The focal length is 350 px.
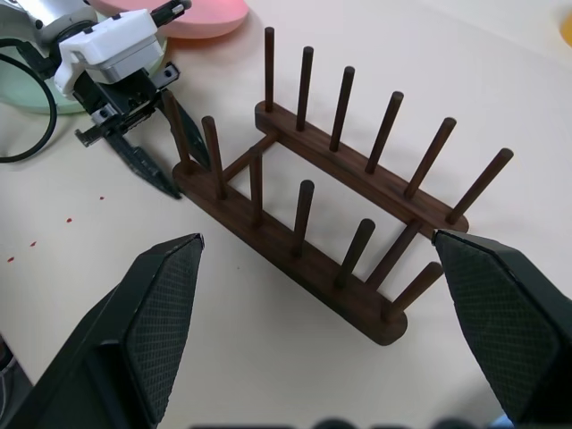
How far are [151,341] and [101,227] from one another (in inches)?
9.21

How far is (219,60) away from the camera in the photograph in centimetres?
38.7

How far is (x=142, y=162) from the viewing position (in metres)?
0.276

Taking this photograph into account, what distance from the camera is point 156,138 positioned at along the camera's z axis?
0.321 metres

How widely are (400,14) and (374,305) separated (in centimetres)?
39.4

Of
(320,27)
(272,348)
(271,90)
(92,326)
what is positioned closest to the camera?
(92,326)

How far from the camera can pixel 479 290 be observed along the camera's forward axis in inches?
3.24

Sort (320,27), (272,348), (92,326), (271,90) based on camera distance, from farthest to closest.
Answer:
(320,27), (271,90), (272,348), (92,326)

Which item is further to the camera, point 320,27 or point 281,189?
point 320,27

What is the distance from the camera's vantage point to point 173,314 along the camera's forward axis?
0.266 feet

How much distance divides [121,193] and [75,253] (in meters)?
0.058

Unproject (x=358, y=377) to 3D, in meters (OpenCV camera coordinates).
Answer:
(0.051, 0.107, 0.229)

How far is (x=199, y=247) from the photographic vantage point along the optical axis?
105 mm

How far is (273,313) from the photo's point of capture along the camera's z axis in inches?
9.71

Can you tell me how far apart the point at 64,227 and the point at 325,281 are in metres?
0.203

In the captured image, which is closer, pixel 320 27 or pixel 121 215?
pixel 121 215

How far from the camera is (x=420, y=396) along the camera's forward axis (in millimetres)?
225

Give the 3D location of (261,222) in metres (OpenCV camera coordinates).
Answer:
(-0.015, 0.006, 0.270)

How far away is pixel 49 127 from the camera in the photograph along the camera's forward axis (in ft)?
0.994

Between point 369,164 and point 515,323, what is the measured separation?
0.229 metres

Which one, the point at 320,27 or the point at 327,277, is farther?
the point at 320,27

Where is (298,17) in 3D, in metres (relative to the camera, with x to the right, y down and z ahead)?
(0.021, -0.245, 0.435)

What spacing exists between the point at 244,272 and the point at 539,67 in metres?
0.420
